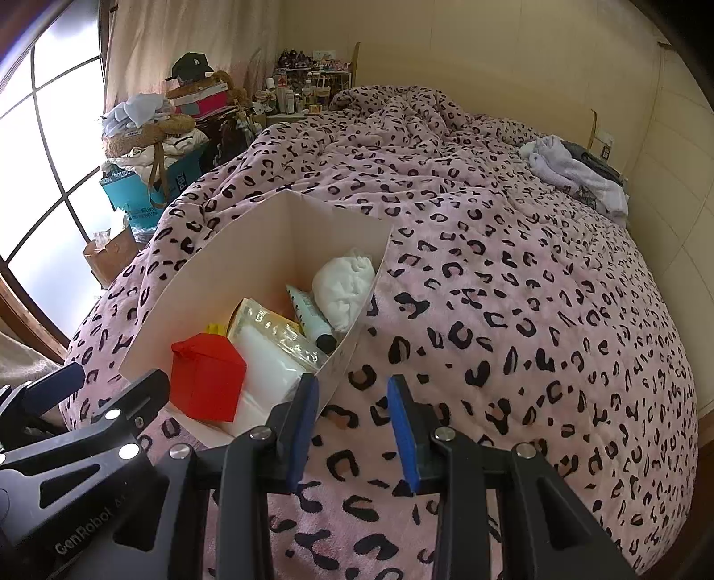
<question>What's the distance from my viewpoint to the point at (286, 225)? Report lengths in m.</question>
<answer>0.235 meters.</answer>
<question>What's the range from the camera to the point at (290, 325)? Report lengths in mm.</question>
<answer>218 millimeters.</answer>
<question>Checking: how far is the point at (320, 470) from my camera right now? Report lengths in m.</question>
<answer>0.244 meters.</answer>
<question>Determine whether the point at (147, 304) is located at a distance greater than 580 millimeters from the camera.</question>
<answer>No.</answer>
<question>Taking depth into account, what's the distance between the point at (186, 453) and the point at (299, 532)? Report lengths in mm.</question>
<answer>214 millimeters.</answer>
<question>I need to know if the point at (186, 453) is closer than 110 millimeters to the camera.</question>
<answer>Yes.</answer>
